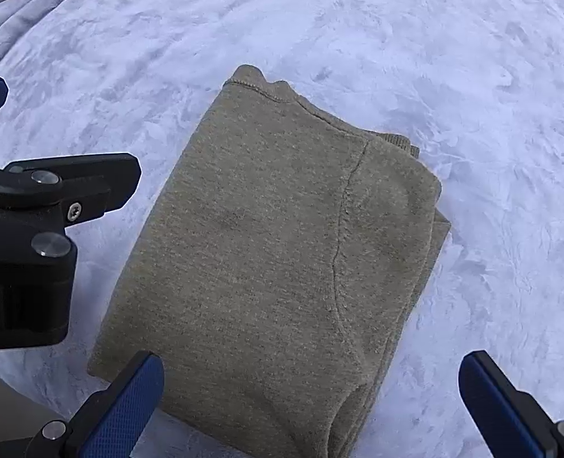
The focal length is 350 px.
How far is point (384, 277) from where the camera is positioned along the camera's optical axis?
0.694 ft

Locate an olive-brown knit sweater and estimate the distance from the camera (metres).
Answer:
(284, 258), 0.216 metres

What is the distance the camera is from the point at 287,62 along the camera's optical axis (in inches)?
11.66

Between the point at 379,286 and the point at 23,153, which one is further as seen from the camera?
the point at 23,153

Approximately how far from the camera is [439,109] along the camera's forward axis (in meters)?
0.285

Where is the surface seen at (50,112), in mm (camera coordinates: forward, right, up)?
(287, -233, 120)

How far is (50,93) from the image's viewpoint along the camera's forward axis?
11.55 inches

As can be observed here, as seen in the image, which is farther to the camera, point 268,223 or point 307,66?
point 307,66

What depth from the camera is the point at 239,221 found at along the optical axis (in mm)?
223

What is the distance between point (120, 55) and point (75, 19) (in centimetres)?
12.2

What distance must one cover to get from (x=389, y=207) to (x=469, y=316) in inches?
4.12

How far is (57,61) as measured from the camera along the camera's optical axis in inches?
11.97

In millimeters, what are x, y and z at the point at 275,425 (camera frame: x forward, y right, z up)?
(188, -5, -117)

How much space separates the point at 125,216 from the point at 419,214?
21.2 centimetres

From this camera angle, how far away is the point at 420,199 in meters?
0.221

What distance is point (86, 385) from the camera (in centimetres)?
21.8

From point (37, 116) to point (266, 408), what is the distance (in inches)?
13.54

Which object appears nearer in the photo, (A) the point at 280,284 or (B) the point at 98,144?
(A) the point at 280,284

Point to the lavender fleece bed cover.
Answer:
(490, 63)
